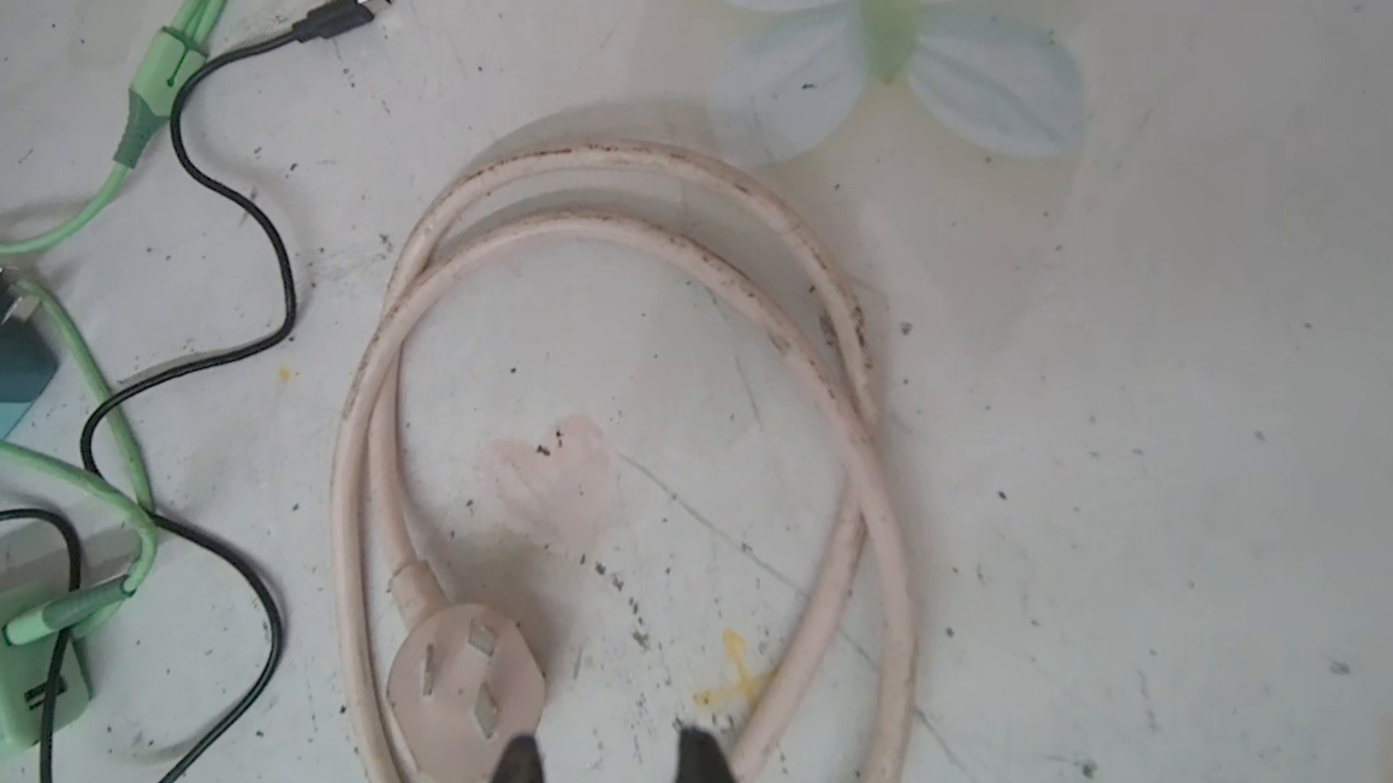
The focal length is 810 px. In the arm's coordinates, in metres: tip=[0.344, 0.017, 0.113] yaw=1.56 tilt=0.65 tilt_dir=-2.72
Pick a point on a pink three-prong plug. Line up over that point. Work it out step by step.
Pink three-prong plug: pixel (464, 695)
Going straight down, the gripper lands at: (733, 592)
Offset right in the picture ≈ -0.056 m
Offset up in the picture ≈ -0.018 m
Picture right, in the arm's axes = (cos(yaw), sin(yaw)) = (cos(1.56), sin(1.56)) = (0.011, 1.000)
Picture up, in the arm's axes = (-sin(yaw), cos(yaw)) = (-1.000, 0.011)
Move = offset right × picture right + offset up × picture up = -0.056 × (0.011, 1.000) + (-0.018) × (-1.000, 0.011) = (0.017, -0.056) m
Goal = tip + move = (0.344, 0.017) + (0.017, -0.056) = (0.361, -0.039) m
Distance to move = √(0.017² + (-0.056)²) = 0.059 m
Already lined up (within 0.02 m)? 0.059 ≥ 0.02, so no
